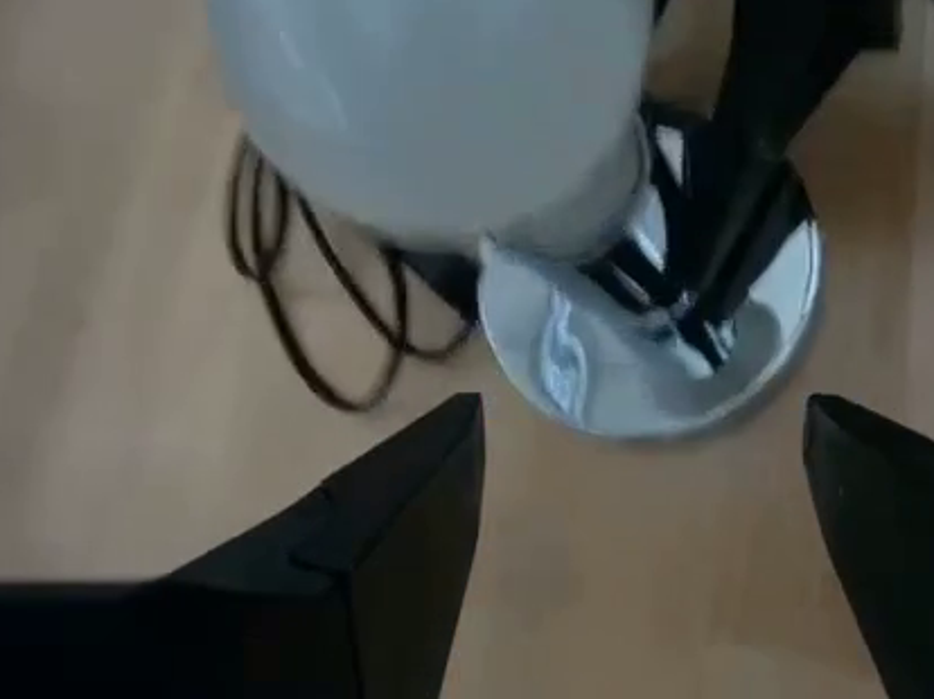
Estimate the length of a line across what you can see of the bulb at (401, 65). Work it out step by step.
True span ≈ 5.2 cm
Edges: (222, 65), (641, 65)
Span in the image = 641 - 222 = 419 px
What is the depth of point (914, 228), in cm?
19.0
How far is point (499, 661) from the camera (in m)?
0.20
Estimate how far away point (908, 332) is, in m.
0.18
